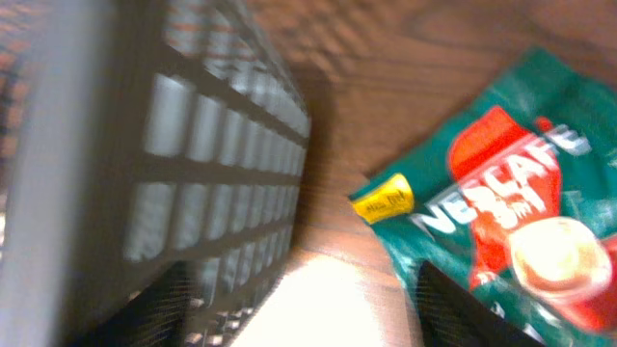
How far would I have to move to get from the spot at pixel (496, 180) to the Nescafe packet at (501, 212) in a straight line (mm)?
23

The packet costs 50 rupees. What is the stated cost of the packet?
The stated cost of the packet is 50 rupees.

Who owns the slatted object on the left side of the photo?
The photo does not show who owns the slatted object.

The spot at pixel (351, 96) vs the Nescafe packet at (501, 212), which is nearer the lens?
Nescafe packet at (501, 212)

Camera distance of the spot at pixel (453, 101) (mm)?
296

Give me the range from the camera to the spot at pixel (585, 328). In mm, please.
189

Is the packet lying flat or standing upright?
The packet is lying flat on the surface.

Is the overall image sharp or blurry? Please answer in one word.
Blurry

